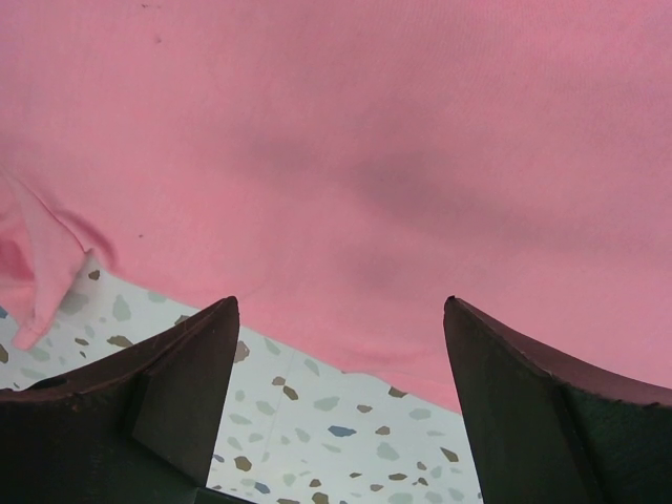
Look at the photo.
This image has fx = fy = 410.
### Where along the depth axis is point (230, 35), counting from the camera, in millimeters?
179 mm.

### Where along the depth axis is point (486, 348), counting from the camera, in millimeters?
106 mm.

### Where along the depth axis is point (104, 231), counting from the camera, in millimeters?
241 mm.

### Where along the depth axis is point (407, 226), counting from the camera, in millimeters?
211 mm.

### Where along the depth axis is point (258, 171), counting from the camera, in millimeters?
208 mm.

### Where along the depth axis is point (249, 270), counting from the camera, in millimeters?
238 mm.

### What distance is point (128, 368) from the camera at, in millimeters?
83 mm.

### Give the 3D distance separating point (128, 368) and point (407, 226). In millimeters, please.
154 mm.

